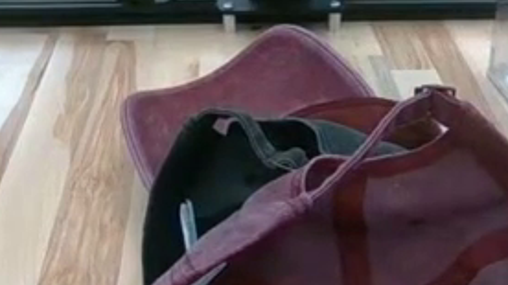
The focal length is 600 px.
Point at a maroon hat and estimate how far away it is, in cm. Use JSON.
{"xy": [286, 74], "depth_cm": 41.0}
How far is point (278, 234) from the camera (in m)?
0.289
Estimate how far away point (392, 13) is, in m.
0.637
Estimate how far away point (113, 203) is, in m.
0.404
